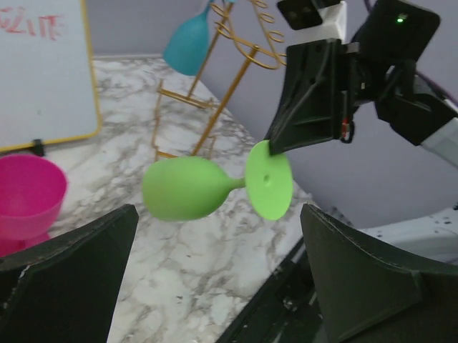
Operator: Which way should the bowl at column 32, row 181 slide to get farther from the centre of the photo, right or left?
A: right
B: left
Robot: B
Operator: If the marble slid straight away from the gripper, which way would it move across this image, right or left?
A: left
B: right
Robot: A
